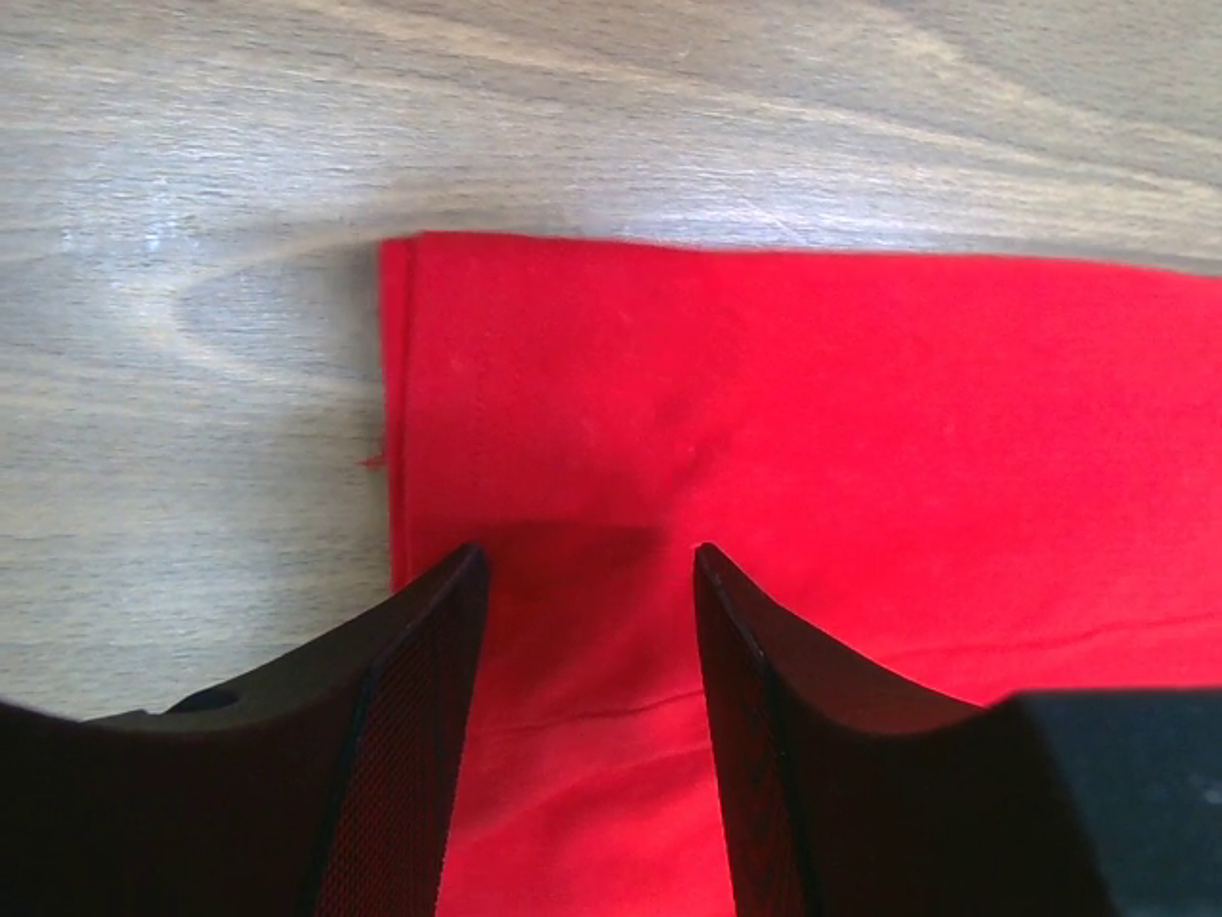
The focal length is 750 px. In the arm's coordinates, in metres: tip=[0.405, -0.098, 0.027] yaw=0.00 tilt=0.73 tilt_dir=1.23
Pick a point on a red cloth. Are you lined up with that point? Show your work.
Red cloth: pixel (957, 457)
Spot straight below the gripper: (575, 551)
Offset right in the image: about 0.092 m
Offset up in the image: about 0.015 m
Image right, in the arm's axes = (cos(yaw), sin(yaw)) = (cos(0.00), sin(0.00)) = (1.000, 0.000)
Image up, in the arm's axes = (-sin(yaw), cos(yaw)) = (0.000, 1.000)
Move = offset right * image right + offset up * image up = 0.092 * (1.000, 0.000) + 0.015 * (0.000, 1.000) = (0.092, 0.015) m
Target = tip + move = (0.405, -0.098) + (0.092, 0.015) = (0.497, -0.083) m
Length of the move = sqrt(0.092^2 + 0.015^2) = 0.093 m
Lined up (within 0.02 m)? 0.093 >= 0.02, so no
